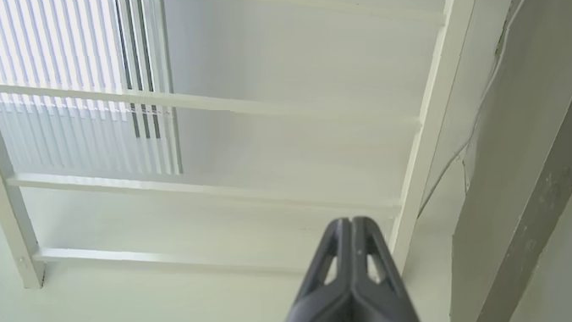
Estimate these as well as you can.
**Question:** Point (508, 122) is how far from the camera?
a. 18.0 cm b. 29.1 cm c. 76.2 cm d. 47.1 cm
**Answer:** c

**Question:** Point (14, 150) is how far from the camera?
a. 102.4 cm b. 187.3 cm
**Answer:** a

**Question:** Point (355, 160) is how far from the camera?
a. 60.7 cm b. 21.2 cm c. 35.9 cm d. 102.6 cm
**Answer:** d

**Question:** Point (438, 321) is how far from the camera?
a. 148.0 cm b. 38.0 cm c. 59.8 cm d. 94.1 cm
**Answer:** d

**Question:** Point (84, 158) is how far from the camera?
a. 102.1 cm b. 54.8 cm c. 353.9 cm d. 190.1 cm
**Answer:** a

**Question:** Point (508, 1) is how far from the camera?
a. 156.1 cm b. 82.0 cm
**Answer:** b

